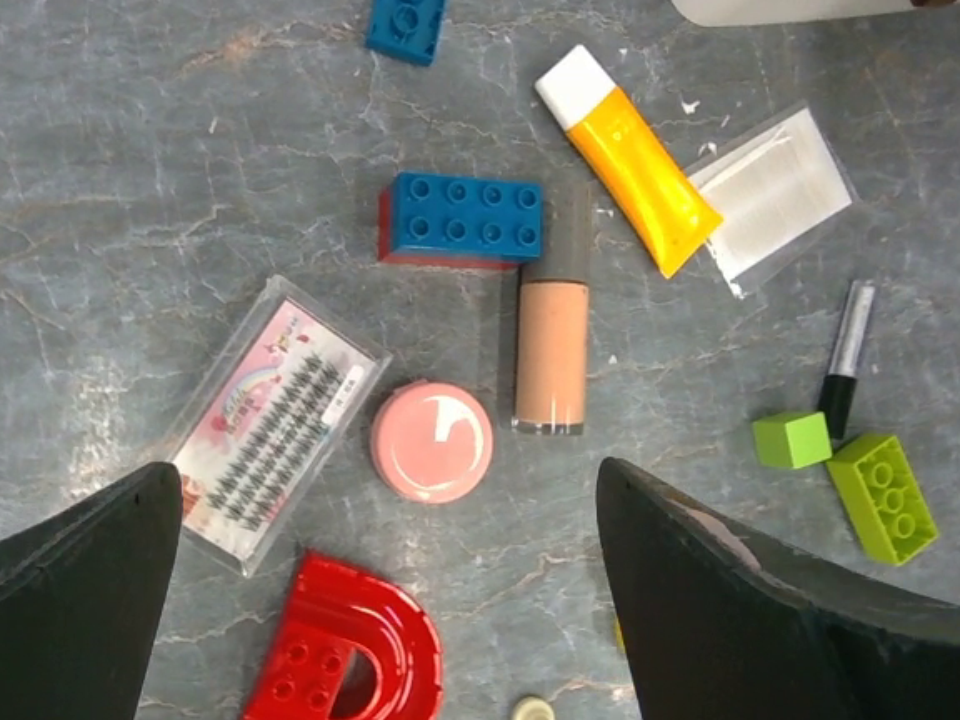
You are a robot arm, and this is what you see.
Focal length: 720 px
Q: If the robot turns its camera a little to the left, does the green cube @ <792, 435> move toward the middle of the view?
A: no
Q: If a person described the green cube @ <792, 435> as being to the left of the pink disc here, did they make an error?
A: yes
